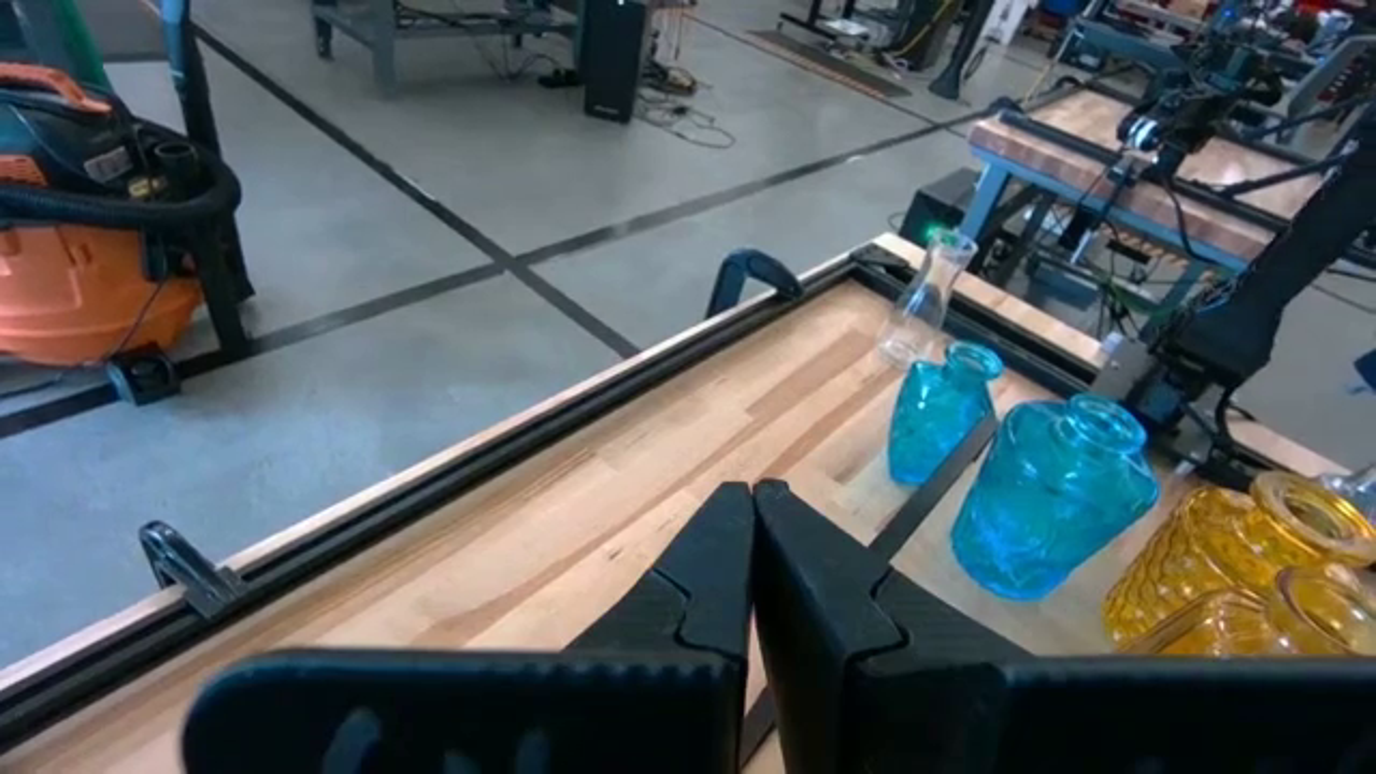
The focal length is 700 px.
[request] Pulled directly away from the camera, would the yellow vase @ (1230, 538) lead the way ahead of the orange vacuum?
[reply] No
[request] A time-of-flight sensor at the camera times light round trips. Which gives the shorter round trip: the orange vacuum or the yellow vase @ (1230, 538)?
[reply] The yellow vase
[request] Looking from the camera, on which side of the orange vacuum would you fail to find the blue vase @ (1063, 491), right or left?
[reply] Left
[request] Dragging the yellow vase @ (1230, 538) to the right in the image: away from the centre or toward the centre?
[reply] Away from the centre
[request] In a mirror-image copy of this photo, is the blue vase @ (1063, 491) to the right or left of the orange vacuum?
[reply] Left
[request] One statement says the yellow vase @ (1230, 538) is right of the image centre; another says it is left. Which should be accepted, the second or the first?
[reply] The first
